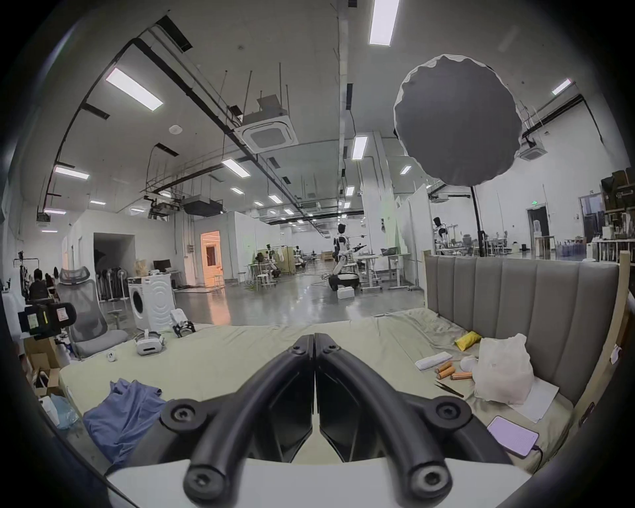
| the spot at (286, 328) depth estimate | 1117 mm. |
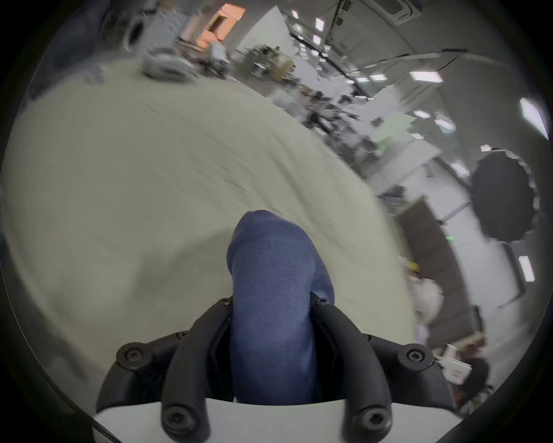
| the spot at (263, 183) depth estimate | 332 mm. |
